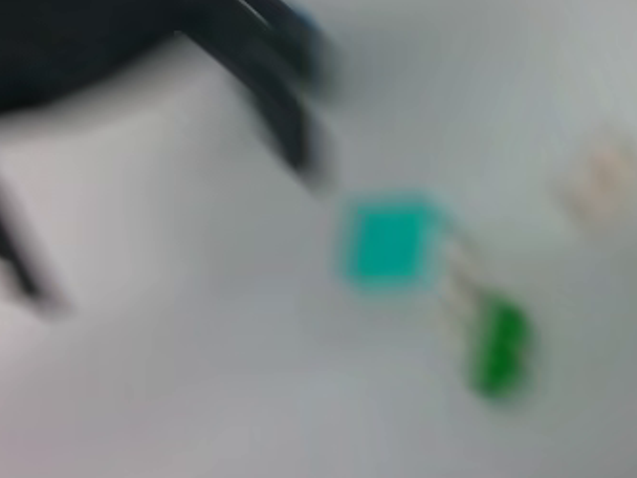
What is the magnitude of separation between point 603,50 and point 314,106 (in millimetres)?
110

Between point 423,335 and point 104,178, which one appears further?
point 104,178

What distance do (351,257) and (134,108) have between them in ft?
0.396

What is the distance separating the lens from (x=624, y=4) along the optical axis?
42.4cm

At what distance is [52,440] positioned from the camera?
0.390 m

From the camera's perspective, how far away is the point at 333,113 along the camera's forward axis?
43.6cm

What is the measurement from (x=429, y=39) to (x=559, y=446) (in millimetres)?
176

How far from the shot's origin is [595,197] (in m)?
0.383

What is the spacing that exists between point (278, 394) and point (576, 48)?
0.167m

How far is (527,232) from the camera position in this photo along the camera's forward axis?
1.260 feet

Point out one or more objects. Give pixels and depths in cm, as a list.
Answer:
- teal block [385, 241]: 39.9 cm
- green block [500, 345]: 36.5 cm

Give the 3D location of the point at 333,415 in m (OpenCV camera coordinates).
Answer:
(0.005, 0.056, 0.365)

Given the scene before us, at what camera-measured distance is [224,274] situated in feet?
1.340

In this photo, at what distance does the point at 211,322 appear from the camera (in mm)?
399

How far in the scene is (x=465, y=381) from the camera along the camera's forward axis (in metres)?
0.361

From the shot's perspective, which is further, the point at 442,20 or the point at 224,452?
the point at 442,20

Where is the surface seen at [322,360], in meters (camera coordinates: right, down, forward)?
(0.001, 0.040, 0.378)
